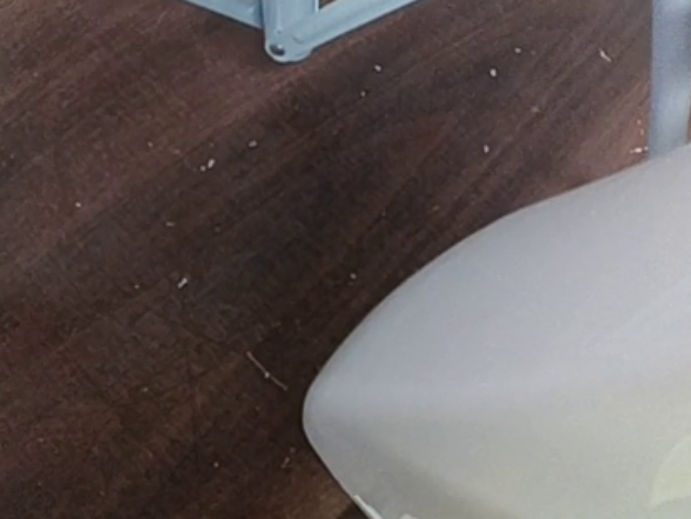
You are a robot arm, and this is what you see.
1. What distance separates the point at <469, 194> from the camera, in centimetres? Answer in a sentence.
The camera sees the point at <469, 194> at a depth of 21.6 cm.
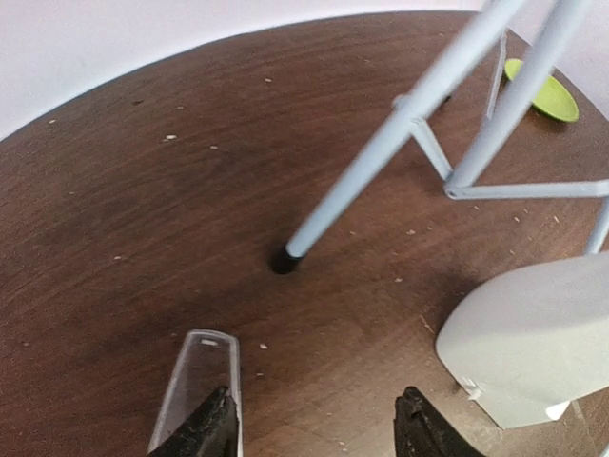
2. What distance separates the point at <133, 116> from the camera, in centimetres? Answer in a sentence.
The camera sees the point at <133, 116> at a depth of 32.7 cm.
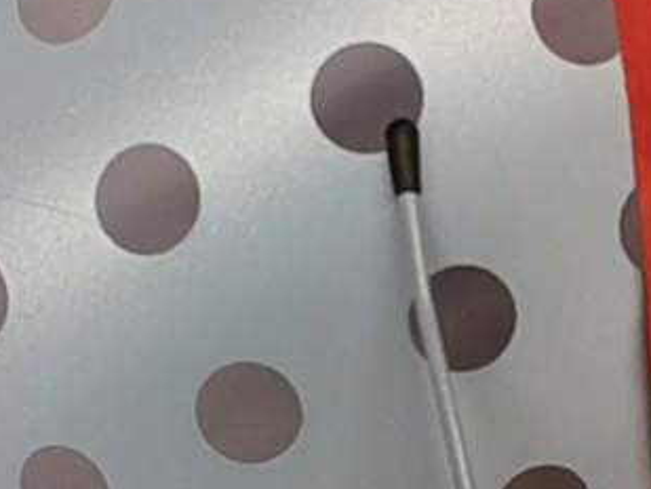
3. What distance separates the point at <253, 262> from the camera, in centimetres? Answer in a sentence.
The camera sees the point at <253, 262> at a depth of 12.8 cm.
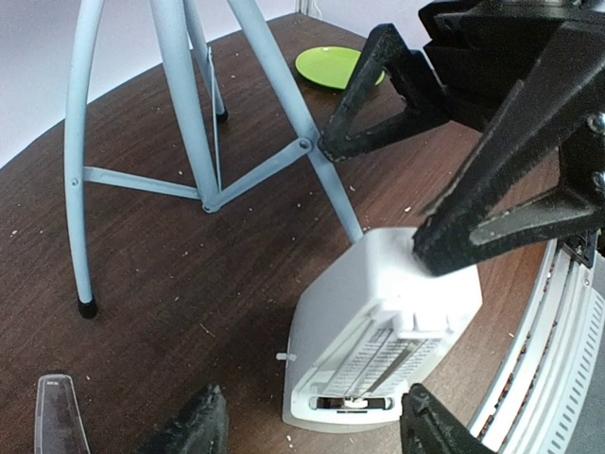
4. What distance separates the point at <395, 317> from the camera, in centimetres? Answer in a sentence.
The camera sees the point at <395, 317> at a depth of 8.9 cm.
